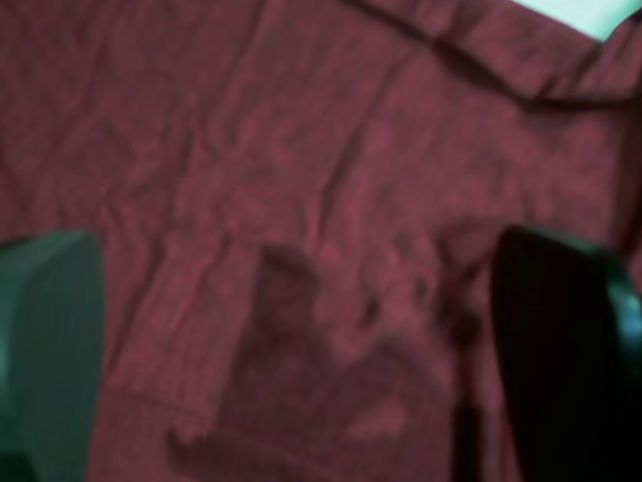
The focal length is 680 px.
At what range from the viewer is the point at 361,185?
0.234 metres

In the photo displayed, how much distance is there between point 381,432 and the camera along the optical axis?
0.212 metres

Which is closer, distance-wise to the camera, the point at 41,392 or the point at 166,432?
the point at 41,392

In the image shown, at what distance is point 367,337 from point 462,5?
0.120 metres

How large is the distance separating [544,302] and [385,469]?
0.134 m

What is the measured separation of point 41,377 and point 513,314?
0.066 meters

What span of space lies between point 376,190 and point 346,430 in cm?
8.1

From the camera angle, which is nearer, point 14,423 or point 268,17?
point 14,423

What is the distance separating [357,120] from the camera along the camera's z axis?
24.0 cm

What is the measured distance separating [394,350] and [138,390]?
0.284 feet

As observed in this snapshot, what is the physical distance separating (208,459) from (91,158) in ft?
0.375

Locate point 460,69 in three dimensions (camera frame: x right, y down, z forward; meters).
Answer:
(0.047, -0.058, 0.242)

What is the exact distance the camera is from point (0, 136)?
0.249 meters

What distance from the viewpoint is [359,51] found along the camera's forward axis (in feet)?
0.809

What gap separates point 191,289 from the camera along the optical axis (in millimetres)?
228

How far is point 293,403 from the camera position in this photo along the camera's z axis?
0.217 metres

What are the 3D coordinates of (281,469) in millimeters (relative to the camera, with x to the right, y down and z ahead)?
(-13, 74, 212)

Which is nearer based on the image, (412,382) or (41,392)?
(41,392)

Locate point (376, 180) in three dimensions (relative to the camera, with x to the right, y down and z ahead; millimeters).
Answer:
(18, -20, 234)

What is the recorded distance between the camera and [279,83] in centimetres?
24.6

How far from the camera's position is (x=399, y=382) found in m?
0.216
